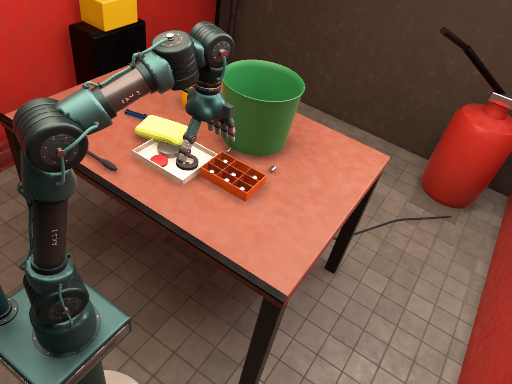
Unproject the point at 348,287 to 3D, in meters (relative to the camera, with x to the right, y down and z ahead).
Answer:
(0.533, 0.550, 2.415)

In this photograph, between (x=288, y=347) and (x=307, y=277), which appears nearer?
(x=288, y=347)

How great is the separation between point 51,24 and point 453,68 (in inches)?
108.25

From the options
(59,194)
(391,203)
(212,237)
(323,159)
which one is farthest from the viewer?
(391,203)

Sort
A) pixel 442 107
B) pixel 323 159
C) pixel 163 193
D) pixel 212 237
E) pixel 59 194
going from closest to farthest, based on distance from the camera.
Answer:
pixel 59 194
pixel 212 237
pixel 163 193
pixel 323 159
pixel 442 107

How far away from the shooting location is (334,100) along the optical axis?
12.211ft

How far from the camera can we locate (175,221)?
1.45 m

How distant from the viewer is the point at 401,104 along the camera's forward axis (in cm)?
340.5

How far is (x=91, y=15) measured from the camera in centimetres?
259.7

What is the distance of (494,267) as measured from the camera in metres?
2.58

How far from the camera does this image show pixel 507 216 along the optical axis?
2975 mm

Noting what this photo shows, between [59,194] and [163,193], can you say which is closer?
[59,194]

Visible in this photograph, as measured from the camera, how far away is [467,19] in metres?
2.85

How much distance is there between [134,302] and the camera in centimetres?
214.0

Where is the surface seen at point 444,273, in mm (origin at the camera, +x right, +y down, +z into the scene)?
(1173, 507, 2606)

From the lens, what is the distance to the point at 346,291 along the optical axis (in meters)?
2.39

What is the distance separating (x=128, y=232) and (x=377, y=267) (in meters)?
1.51

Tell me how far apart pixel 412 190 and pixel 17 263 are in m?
2.66

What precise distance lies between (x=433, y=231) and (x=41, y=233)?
2609mm

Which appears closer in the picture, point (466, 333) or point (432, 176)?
point (466, 333)

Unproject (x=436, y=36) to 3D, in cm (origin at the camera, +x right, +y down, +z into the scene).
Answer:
(129.7, -111.7, 301.0)

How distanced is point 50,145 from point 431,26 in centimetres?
299.0

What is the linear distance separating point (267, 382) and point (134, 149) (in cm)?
121.3
